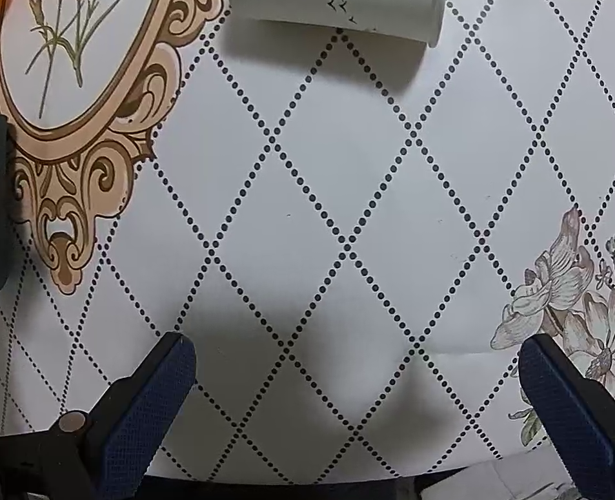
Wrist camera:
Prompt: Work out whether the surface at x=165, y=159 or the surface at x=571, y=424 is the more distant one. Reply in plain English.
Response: Between the surface at x=571, y=424 and the surface at x=165, y=159, the one that lies farther from the camera is the surface at x=165, y=159.

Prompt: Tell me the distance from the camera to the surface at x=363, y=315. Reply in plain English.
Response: The camera is separated from the surface at x=363, y=315 by 7.8 inches.

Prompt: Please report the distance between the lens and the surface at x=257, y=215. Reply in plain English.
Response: The surface at x=257, y=215 lies at roughly 7.7 inches from the camera.

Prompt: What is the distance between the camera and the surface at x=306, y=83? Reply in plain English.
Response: Seen from the camera, the surface at x=306, y=83 lies at a depth of 7.1 inches.

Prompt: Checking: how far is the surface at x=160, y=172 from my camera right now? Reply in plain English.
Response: The estimated depth of the surface at x=160, y=172 from the camera is 7.7 inches.

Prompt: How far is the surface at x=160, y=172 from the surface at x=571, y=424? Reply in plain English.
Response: The distance from the surface at x=160, y=172 to the surface at x=571, y=424 is 8.0 inches.

